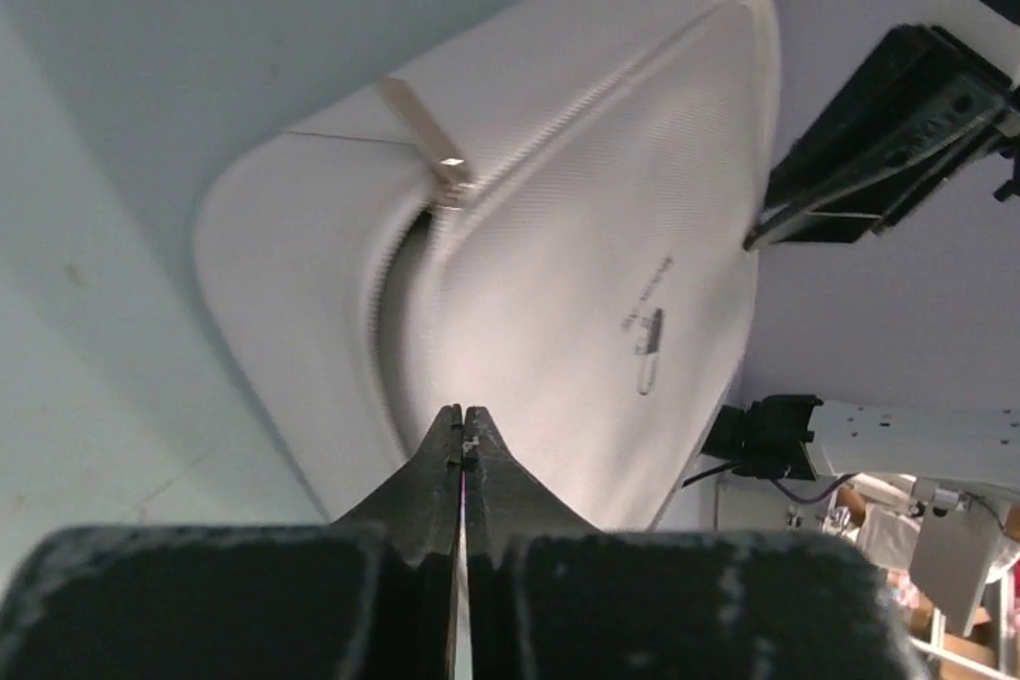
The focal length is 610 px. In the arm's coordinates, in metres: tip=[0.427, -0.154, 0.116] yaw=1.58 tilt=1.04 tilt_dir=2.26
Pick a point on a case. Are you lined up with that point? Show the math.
Case: pixel (547, 257)
Spot straight below the gripper: (360, 386)
Offset right in the picture ≈ 0.060 m
Offset up in the picture ≈ 0.030 m
Picture right, in the arm's axes = (cos(yaw), sin(yaw)) = (cos(1.58), sin(1.58)) = (-0.009, 1.000)
Picture up, in the arm's axes = (-sin(yaw), cos(yaw)) = (-1.000, -0.009)
Move = offset right × picture right + offset up × picture up = 0.060 × (-0.009, 1.000) + 0.030 × (-1.000, -0.009) = (-0.031, 0.060) m
Target = tip + move = (0.427, -0.154) + (-0.031, 0.060) = (0.396, -0.094) m
Length of the move = √((-0.031)² + 0.060²) = 0.068 m
Lined up (within 0.02 m)? 0.068 ≥ 0.02, so no
